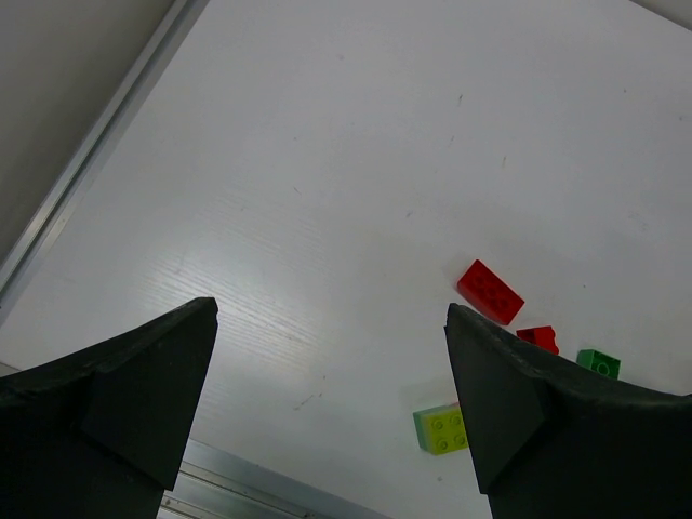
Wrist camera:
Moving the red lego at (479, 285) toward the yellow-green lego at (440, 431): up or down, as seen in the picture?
down

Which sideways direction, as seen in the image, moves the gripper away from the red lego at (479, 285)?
left

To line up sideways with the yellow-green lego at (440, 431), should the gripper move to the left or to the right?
right

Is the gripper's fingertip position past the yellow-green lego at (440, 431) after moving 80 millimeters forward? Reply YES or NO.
YES

